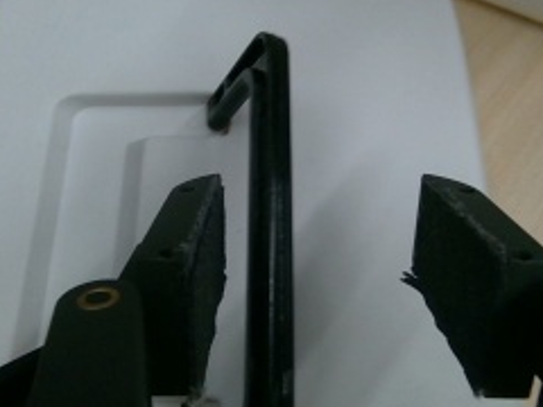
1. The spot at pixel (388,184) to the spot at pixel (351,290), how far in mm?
36 mm
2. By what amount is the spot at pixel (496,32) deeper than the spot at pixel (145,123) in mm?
35 mm
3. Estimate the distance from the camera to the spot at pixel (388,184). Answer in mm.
158 mm
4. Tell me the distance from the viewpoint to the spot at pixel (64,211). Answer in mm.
162 mm
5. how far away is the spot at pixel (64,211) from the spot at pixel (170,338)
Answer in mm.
102 mm
